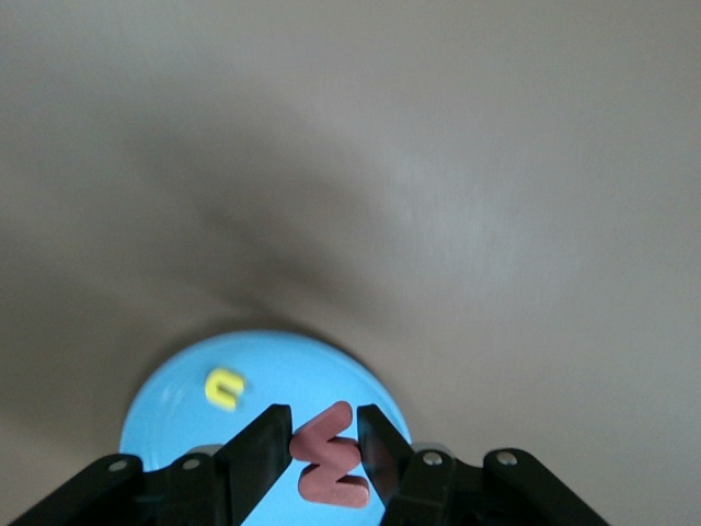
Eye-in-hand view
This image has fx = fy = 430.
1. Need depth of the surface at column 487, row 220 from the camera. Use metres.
0.270
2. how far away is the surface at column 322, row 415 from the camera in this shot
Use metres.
0.143
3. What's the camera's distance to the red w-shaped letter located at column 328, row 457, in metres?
0.141
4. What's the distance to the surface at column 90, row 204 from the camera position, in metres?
0.273
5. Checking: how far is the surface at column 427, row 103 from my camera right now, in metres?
0.259
